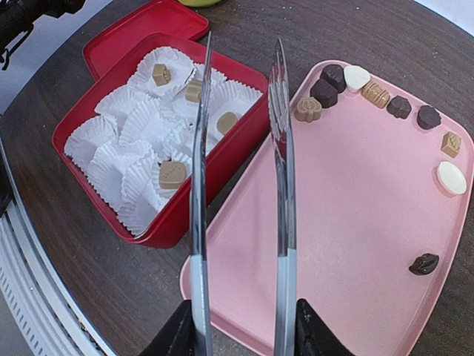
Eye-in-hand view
Prompt: what's the in-plane offset to the red box at (229, 155) from the tool tip's line
Round it.
Response: 0.01 meters left, then 0.02 meters up.

Prompt: Does the pink tray at (375, 211) appear on the right-hand side relative to the gripper?
Response: Yes.

Prompt: Do you know how far the fingertips are from the white paper cup at (98, 130)? Round it.
Response: About 0.27 meters.

Prompt: what correction lines the end effector up with the chocolate at (323, 92)? horizontal and vertical
Round it.
Response: 0.08 meters right, then 0.07 meters up.

Prompt: The red lid at (165, 16) sideways from the fingers: how far? Round it.
Response: 0.13 meters left.

Prompt: Would the red box at (229, 155) remain out ahead of the end effector after it moves 0.07 meters forward?
Response: Yes.

Prompt: fingertips to the red lid at (165, 16), forward component along the gripper's axis only? Round it.
Response: About 0.38 meters.

